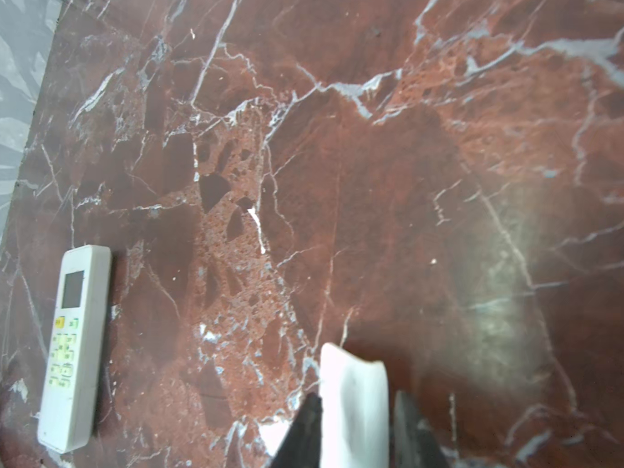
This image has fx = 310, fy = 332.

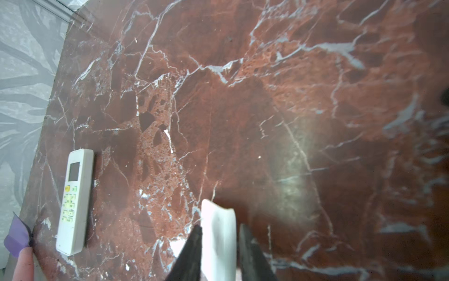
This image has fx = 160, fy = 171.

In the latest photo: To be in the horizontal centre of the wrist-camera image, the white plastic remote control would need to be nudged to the right.
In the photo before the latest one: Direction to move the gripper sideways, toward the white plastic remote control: left.
